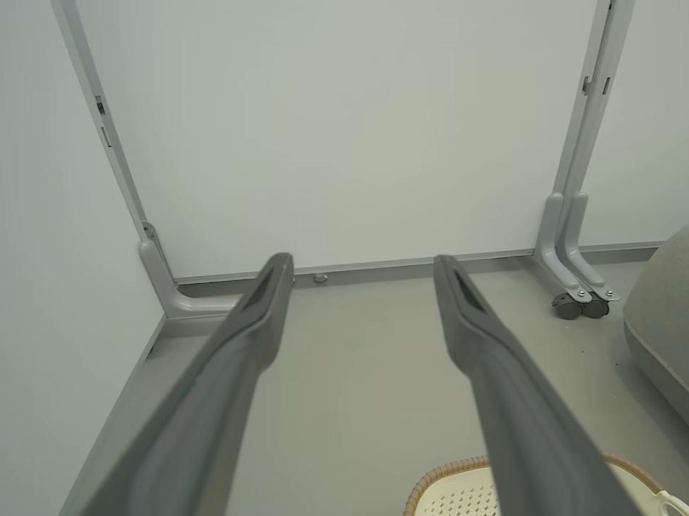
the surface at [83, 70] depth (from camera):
0.528 m
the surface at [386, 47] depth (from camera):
0.632 m
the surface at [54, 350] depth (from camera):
0.453 m
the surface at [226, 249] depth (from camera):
0.832 m
